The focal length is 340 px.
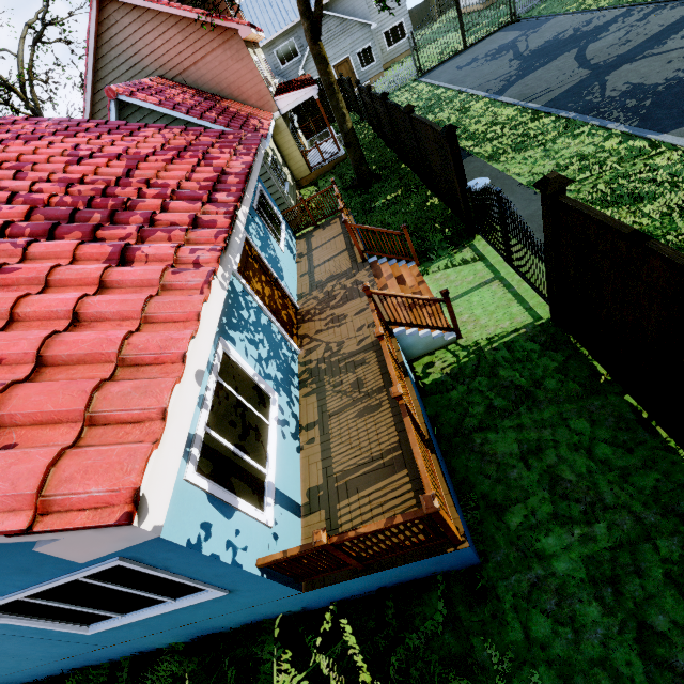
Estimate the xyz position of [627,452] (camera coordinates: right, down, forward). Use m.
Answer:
(3.52, 1.36, 4.21)

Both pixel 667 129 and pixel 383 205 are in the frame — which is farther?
pixel 383 205

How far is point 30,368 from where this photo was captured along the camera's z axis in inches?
98.7

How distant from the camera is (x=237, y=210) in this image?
5391 millimetres

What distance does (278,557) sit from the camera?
11.2ft

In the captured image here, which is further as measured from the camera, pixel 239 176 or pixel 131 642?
pixel 239 176

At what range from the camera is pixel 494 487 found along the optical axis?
179 inches

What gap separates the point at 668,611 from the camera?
10.6 ft

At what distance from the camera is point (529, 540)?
4020mm

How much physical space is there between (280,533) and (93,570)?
185cm

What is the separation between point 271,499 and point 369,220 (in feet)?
31.7

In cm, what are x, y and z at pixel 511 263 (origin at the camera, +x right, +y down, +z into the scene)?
(349, -162, 704)

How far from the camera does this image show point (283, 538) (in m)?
4.08

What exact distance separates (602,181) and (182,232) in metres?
9.15

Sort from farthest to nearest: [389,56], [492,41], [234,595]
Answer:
[389,56] > [492,41] > [234,595]

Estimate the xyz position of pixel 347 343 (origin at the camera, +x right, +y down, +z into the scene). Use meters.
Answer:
(0.11, 0.03, 6.62)

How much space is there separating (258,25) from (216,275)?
3714cm

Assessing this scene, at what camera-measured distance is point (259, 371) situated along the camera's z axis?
5219 mm

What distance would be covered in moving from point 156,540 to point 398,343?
453 centimetres

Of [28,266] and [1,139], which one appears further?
[1,139]

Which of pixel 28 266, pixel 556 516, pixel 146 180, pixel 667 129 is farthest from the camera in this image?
pixel 667 129

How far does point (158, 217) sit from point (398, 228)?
7274mm

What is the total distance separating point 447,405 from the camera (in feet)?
18.6
